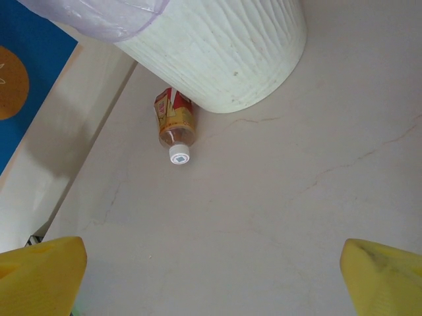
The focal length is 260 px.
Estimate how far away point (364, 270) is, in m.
0.081
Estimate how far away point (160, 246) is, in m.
0.388
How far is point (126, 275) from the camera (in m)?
0.407
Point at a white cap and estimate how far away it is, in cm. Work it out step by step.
Location: (179, 154)
Opposite edges: (178, 144), (180, 164)
Size in the image = sqrt((180 - 178)**2 + (164 - 144)**2) = 20 px
Actual size ~ 3.1 cm
Depth = focal length * actual size / size in the image = 260 * 3.1 / 20 = 40.3 cm
